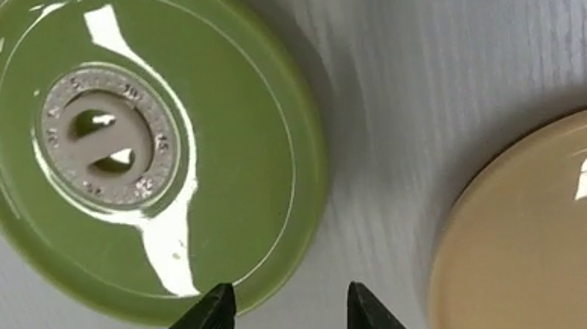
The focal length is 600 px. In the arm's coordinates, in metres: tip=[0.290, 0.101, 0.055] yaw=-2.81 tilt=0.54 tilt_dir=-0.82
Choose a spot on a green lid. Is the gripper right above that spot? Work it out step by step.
Green lid: pixel (144, 146)
Where the gripper would land: (313, 239)
Error right in the image ≈ -0.052 m
Error up in the image ≈ 0.025 m
Image right, in the arm's axes = (cos(yaw), sin(yaw)) = (cos(-2.81), sin(-2.81)) = (-0.946, -0.326)
Image up, in the arm's axes = (-sin(yaw), cos(yaw)) = (0.326, -0.946)
Move = error right * image right + error up * image up = -0.052 * (-0.946, -0.326) + 0.025 * (0.326, -0.946) = (0.057, -0.007) m
Goal = tip + move = (0.290, 0.101) + (0.057, -0.007) = (0.347, 0.094) m
Distance to move = sqrt(0.057^2 + (-0.007)^2) = 0.057 m
Lined up (within 0.02 m)? 0.057 >= 0.02, so no
